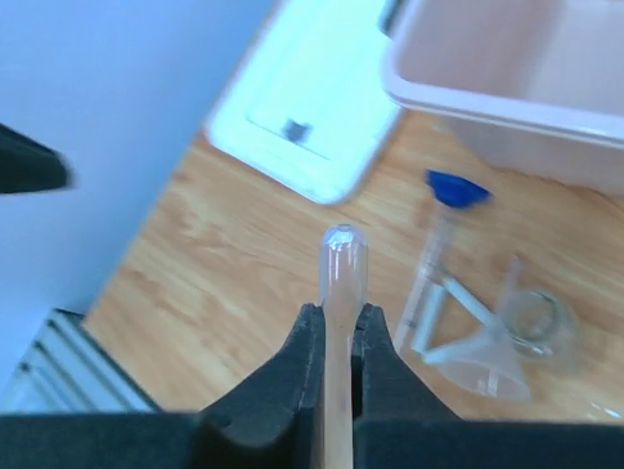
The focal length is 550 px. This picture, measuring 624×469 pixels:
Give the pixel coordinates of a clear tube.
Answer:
(340, 259)

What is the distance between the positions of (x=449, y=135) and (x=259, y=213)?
0.206 metres

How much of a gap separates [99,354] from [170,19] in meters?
0.379

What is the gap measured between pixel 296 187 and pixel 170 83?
0.782ft

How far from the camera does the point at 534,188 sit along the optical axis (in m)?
0.417

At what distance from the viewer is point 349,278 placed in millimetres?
139

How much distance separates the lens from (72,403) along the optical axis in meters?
0.625

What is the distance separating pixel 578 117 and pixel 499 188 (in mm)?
168

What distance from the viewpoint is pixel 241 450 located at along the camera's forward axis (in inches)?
1.71

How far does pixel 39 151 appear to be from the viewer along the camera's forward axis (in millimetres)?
201

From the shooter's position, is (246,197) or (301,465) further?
(246,197)

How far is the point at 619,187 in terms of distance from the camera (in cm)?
35.2

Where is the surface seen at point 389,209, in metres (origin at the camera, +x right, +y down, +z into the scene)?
(0.069, -0.022, 0.485)

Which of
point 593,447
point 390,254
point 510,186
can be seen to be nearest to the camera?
point 593,447

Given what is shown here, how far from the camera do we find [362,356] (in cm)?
10.5

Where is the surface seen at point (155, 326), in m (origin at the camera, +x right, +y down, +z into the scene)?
(-0.162, 0.096, 0.593)

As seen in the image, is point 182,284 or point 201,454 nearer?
point 201,454

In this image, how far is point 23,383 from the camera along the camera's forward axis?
0.686 m
